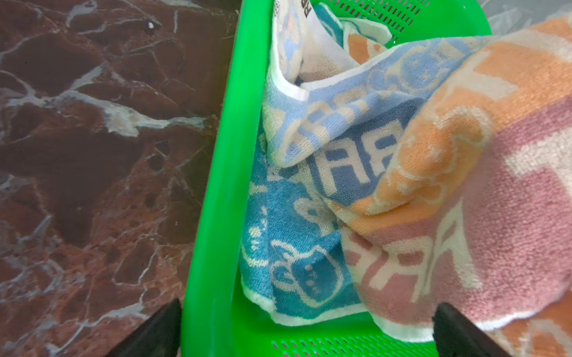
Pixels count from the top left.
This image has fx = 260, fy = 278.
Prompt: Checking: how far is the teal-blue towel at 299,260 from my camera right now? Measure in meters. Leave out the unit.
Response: 0.166

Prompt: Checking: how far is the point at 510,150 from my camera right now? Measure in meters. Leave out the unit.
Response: 0.093

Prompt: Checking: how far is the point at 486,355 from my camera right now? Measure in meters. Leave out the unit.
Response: 0.065

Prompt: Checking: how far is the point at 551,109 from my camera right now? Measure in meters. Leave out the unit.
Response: 0.090

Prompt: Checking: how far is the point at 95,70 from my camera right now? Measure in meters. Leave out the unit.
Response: 0.194

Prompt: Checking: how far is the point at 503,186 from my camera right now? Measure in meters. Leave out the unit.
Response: 0.094

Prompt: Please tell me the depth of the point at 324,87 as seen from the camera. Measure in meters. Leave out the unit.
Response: 0.163

